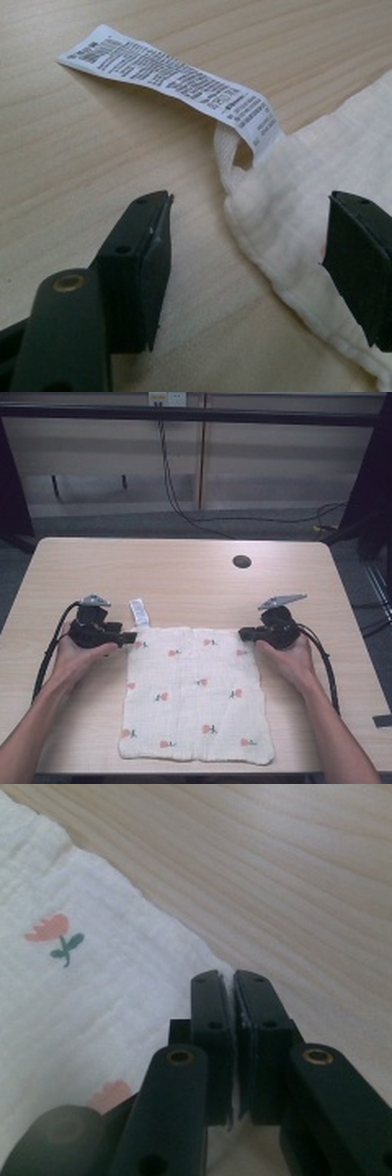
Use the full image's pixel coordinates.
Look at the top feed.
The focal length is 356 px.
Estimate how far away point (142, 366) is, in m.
0.094
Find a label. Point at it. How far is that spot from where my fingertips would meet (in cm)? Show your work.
Where the fingertips would meet: pixel (246, 219), depth: about 11.4 cm
Label: pixel (175, 81), depth: about 13.7 cm
Ahead = object depth - fingertip depth = 13.7 - 11.4 = 2.3 cm
Right of the fingertips: about -2.5 cm
Down from the fingertips: about -5.2 cm
Straight-line distance = sqrt(ahead^2 + right^2 + down^2) = sqrt(2.3^2 + (-2.5)^2 + (-5.2)^2) = 6.2 cm
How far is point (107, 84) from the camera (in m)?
0.136
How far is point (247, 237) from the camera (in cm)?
11.9
